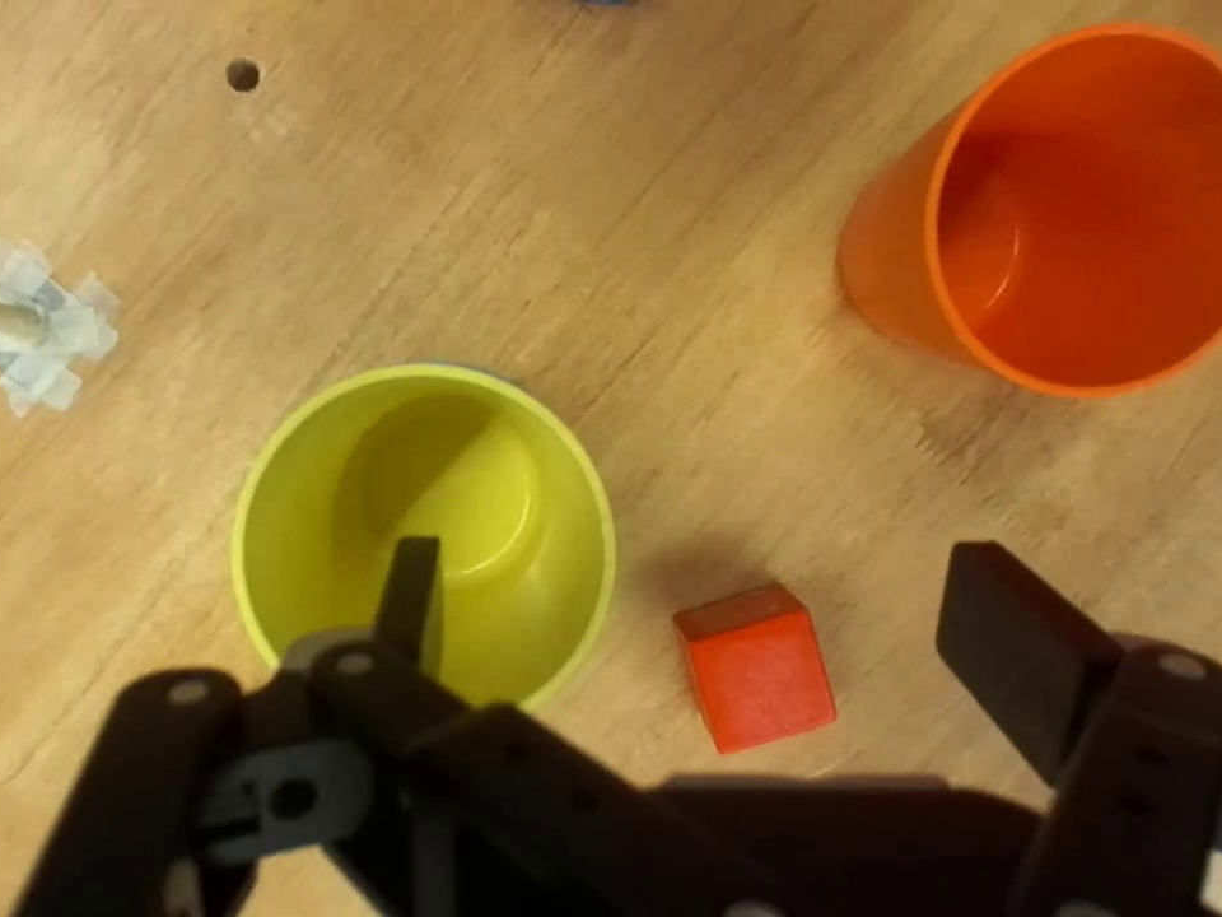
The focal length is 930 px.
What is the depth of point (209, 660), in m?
0.300
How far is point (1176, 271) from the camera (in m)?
0.224
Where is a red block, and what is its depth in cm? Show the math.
Position in the image: (760, 670)
Endpoints: (734, 594), (777, 740)
Apparent span = √((777 − 734)² + (740 − 594)²) = 152 px
Real span ≈ 4.4 cm
Depth = focal length × real span / apparent span = 930 × 4.4 / 152 = 26.9 cm
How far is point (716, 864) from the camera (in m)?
0.074
